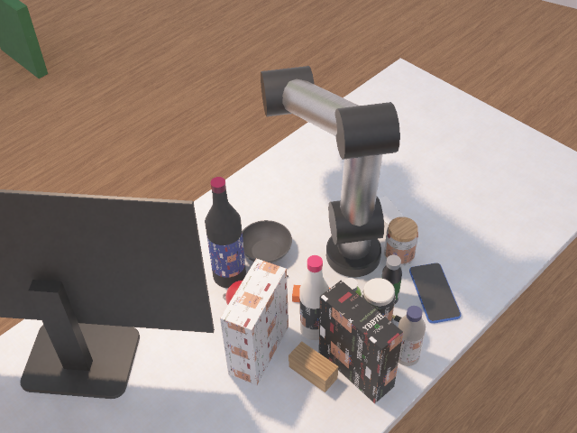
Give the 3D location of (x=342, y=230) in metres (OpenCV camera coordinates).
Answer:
(0.114, 0.030, 1.636)

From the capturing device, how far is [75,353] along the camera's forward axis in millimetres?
1530

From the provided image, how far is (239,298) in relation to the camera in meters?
1.456

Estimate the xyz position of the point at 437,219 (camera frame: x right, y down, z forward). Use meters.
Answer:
(0.360, 0.008, 1.850)

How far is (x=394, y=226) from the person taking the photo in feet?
5.595

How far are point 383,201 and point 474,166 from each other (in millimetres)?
304

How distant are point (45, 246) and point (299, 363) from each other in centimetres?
54.8

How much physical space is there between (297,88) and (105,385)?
2.354ft

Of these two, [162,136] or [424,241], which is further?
[162,136]

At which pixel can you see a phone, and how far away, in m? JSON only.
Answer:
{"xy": [435, 293], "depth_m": 1.694}

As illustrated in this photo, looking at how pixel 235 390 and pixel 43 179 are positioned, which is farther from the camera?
pixel 43 179

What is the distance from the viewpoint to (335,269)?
5.704 feet

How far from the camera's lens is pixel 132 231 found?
1.268 metres

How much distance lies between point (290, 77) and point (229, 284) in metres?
0.477

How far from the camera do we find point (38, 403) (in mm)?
1541

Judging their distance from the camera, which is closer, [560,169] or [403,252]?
[403,252]

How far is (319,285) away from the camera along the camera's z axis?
151.0cm

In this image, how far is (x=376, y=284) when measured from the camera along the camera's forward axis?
156.0 cm
